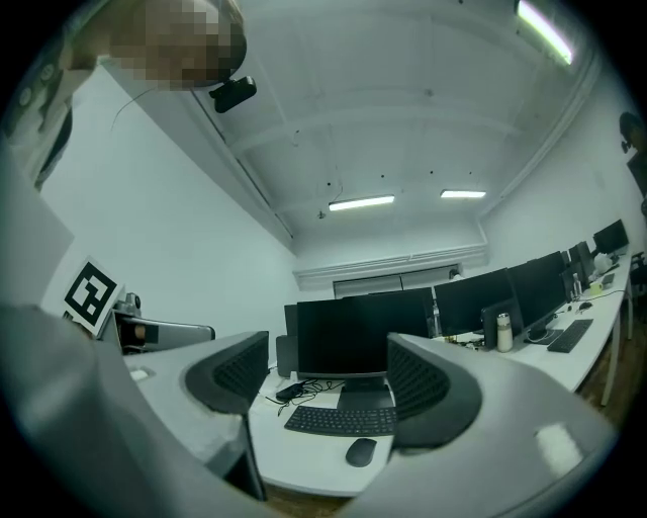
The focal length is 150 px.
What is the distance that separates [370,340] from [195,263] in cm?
149.1

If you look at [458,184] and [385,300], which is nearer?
[385,300]

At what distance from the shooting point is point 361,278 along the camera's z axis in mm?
3959

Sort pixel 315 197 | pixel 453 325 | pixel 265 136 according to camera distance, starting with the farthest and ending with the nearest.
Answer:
1. pixel 315 197
2. pixel 265 136
3. pixel 453 325

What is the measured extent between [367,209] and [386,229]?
2.392 feet

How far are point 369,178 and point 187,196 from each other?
115.07 inches

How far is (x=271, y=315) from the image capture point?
2293 millimetres

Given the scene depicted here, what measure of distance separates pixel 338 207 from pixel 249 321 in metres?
2.30

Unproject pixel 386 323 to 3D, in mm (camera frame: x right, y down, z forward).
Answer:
(247, 255, 554)

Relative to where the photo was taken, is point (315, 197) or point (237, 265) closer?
point (237, 265)

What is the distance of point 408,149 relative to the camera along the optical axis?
2.11m

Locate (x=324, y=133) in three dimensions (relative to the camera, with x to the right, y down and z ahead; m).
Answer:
(-0.002, -1.898, 1.934)

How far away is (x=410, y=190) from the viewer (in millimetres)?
2980

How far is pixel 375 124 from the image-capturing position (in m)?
1.79

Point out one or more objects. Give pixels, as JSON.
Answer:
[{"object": "mouse", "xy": [361, 451]}]

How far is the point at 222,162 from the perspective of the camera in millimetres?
1859

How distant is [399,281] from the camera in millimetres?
3763

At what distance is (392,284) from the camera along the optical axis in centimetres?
377.6
